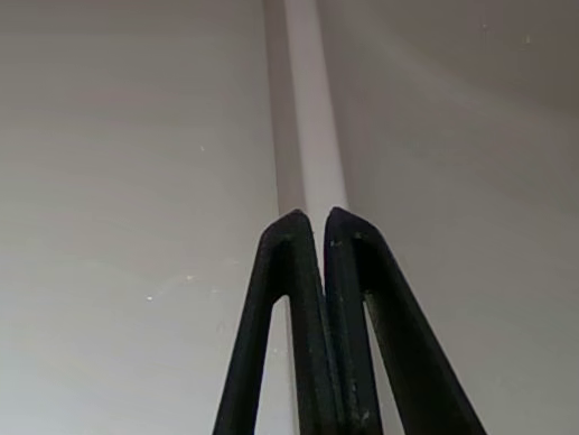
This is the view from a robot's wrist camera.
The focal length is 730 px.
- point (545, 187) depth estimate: 42 centimetres
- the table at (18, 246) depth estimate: 31 centimetres
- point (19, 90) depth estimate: 39 centimetres
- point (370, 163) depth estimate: 39 centimetres
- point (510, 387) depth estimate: 33 centimetres
